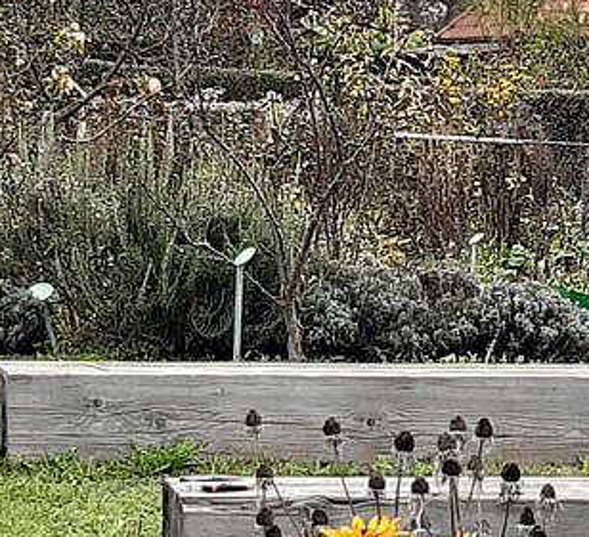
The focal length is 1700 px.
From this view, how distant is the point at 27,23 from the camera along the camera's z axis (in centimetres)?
1306

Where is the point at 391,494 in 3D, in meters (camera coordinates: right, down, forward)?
(0.25, 0.57, 4.32)

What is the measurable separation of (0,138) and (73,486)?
4692 mm

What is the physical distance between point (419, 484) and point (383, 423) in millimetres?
4138

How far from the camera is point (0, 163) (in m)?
10.9

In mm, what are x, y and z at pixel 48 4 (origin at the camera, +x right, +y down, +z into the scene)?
(-1951, -2096, 13815)

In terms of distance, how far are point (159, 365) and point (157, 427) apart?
355 mm

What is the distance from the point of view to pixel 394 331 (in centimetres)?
885

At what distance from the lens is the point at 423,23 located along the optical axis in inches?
1145

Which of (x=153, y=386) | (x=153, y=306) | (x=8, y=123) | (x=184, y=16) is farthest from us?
(x=184, y=16)

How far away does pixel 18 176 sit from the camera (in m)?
10.0

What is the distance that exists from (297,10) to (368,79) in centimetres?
133

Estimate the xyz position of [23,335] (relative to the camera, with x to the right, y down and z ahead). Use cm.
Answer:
(-150, 37, 957)

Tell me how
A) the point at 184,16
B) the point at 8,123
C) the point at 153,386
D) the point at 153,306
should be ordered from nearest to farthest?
the point at 153,386 < the point at 153,306 < the point at 8,123 < the point at 184,16

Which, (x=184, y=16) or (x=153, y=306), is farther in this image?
(x=184, y=16)

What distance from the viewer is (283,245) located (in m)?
8.50

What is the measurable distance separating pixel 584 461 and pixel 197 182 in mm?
3425

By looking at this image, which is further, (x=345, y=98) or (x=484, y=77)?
(x=484, y=77)

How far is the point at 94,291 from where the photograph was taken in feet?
29.3

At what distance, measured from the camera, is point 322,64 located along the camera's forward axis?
34.6ft

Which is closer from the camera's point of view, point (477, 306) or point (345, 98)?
point (477, 306)

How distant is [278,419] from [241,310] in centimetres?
215

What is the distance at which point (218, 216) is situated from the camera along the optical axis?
29.4ft
